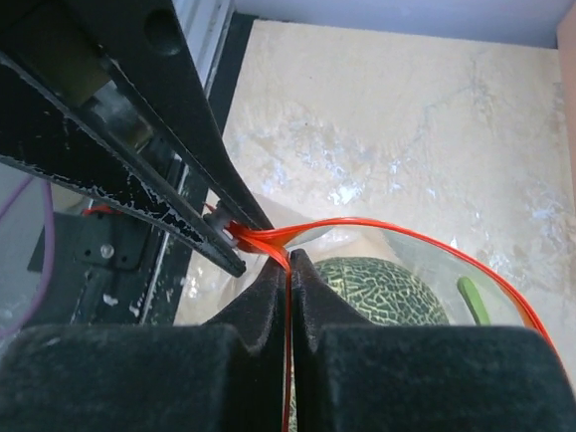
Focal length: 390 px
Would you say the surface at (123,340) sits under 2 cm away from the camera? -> Nope
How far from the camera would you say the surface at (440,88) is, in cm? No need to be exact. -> Close to 46 cm.
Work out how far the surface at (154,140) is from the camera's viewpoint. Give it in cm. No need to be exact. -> Around 42 cm.
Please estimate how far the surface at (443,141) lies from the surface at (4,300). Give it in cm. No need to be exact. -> approx 49 cm
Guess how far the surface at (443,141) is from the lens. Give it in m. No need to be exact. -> About 0.44 m from the camera.
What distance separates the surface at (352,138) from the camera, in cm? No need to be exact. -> That's 44 cm.
